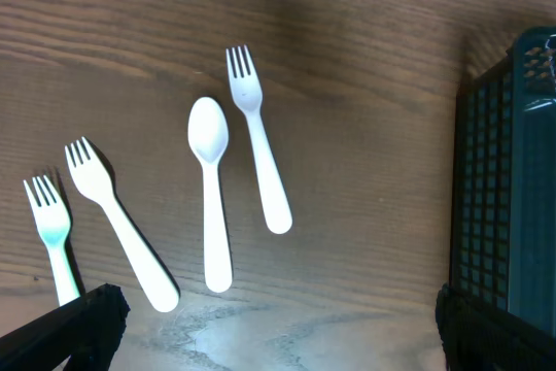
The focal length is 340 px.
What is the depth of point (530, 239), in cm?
30.0
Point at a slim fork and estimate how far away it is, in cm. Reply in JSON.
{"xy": [49, 210], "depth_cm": 26.8}
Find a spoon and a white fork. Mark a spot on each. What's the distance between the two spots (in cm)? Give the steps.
Spoon: pixel (207, 123), depth ≈ 27.8 cm
White fork: pixel (91, 175), depth ≈ 27.0 cm
Offset across the image ≈ 10.3 cm
Depth offset = 27.8 - 27.0 = 0.8 cm
Distance = √(offset across the image² + depth offset²) = √(10.3² + 0.8²) = 10.3 cm
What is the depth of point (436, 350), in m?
0.293
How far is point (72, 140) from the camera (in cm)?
27.6
